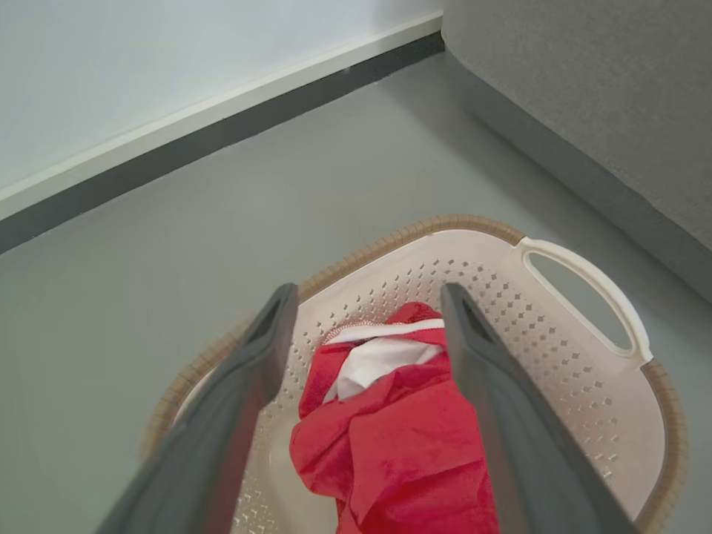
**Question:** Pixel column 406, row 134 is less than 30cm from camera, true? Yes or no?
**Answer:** no

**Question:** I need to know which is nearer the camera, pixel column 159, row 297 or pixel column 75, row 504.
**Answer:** pixel column 75, row 504

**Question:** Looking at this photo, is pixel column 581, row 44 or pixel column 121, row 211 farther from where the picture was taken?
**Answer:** pixel column 121, row 211

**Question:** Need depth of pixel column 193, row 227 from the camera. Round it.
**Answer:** 43cm

